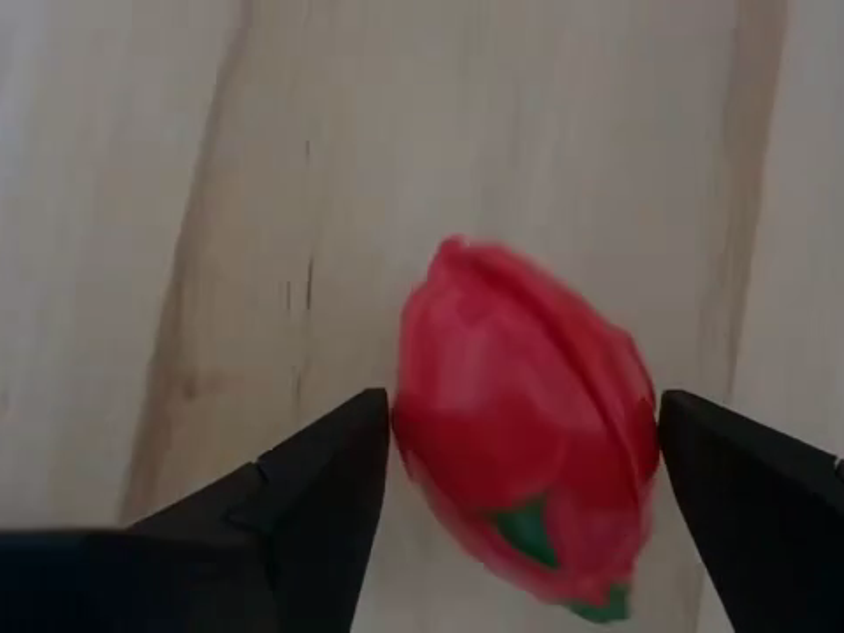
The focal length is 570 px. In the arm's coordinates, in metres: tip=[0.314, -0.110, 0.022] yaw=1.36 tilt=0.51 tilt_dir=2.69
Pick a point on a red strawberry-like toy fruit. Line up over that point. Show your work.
Red strawberry-like toy fruit: at (523, 449)
Spot straight below the gripper: (526, 421)
Offset right in the image ≈ -0.003 m
Offset up in the image ≈ -0.004 m
Image right, in the arm's axes = (cos(yaw), sin(yaw)) = (cos(1.36), sin(1.36)) = (0.209, 0.978)
Image up, in the arm's axes = (-sin(yaw), cos(yaw)) = (-0.978, 0.209)
Move = offset right × image right + offset up × image up = -0.003 × (0.209, 0.978) + (-0.004) × (-0.978, 0.209) = (0.003, -0.004) m
Target = tip + move = (0.314, -0.110) + (0.003, -0.004) = (0.317, -0.114) m
Distance to move = √(0.003² + (-0.004)²) = 0.005 m
Already lined up (within 0.02 m)? 0.005 < 0.02, so yes
